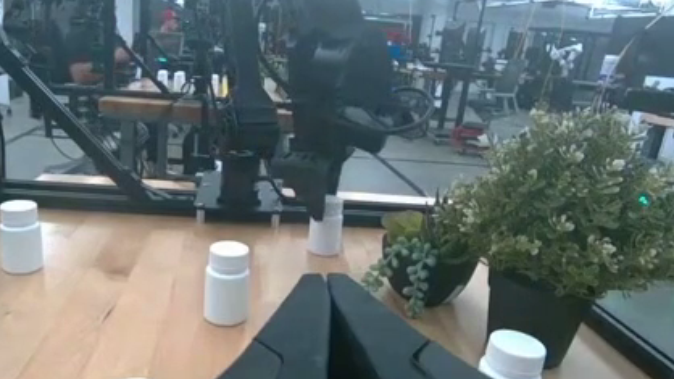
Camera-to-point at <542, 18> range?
475.1 cm.
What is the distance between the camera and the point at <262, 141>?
72.4 cm.
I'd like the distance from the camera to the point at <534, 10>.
475.5 cm.
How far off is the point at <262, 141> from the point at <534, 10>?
462.5 cm.
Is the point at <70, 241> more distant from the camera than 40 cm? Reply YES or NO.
YES.
